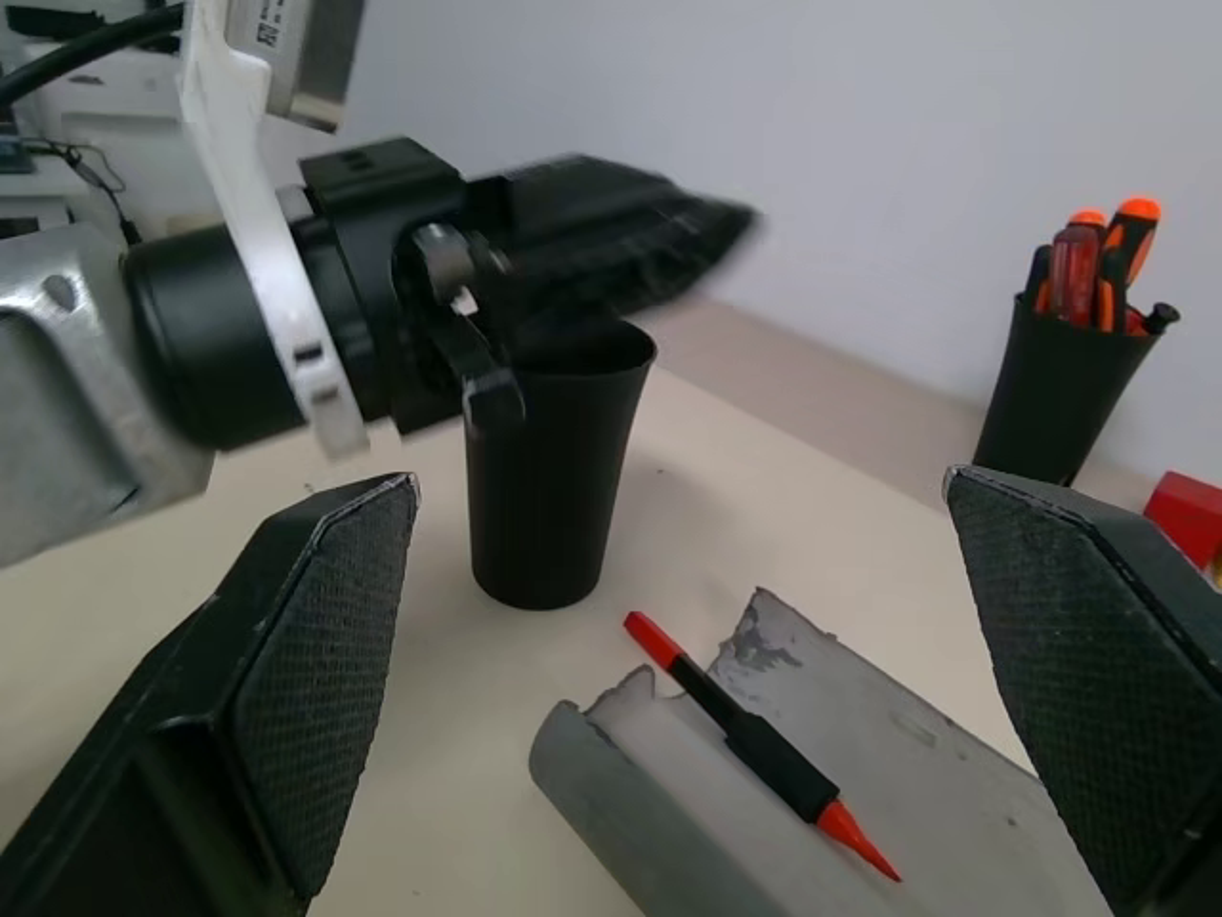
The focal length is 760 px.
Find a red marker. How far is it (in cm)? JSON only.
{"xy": [753, 740], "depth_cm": 25.7}
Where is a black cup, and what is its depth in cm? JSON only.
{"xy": [1037, 425], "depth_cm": 44.5}
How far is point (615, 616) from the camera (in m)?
0.323
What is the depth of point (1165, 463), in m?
0.497
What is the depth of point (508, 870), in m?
0.217
